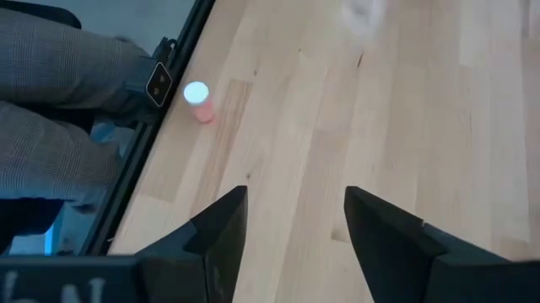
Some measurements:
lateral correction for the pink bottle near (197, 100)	Left 3.5 in.
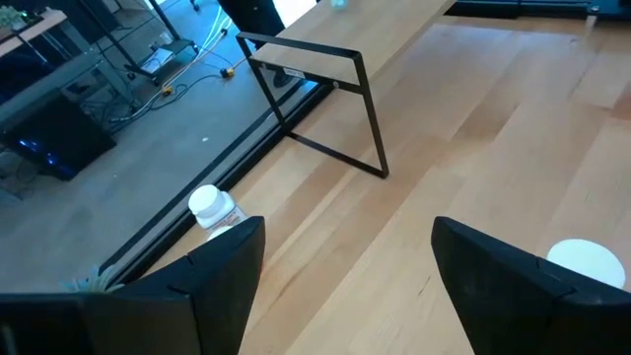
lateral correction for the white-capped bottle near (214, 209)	Left 5.3 in.
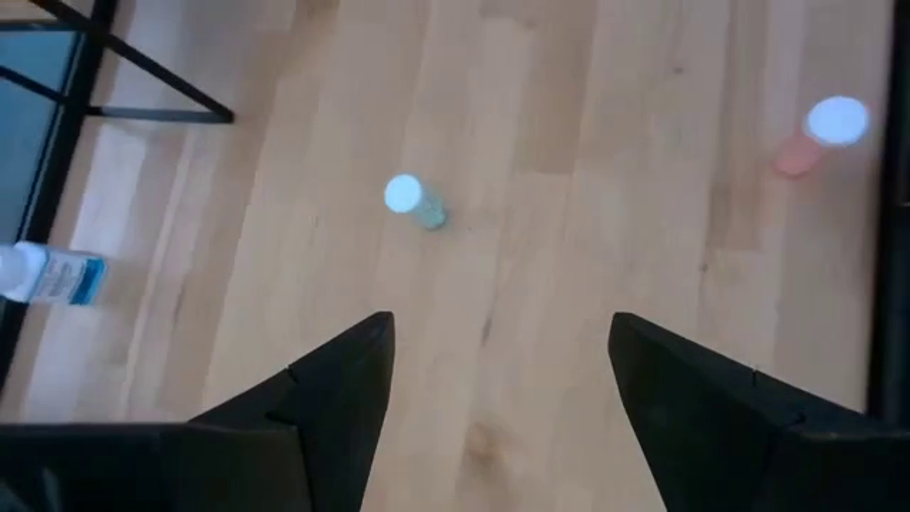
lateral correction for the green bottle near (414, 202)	Left 1.6 in.
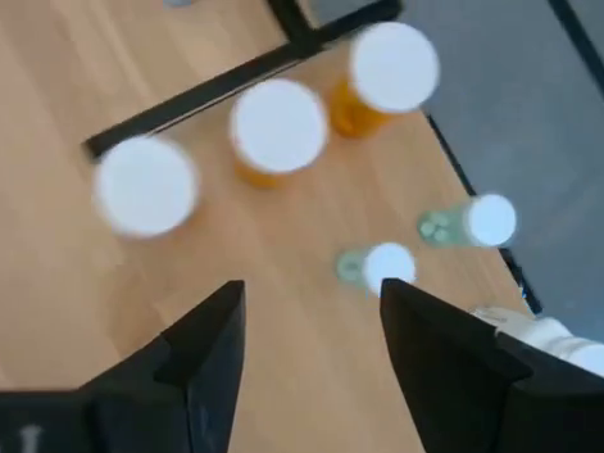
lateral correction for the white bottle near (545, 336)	Right 5.0 in.
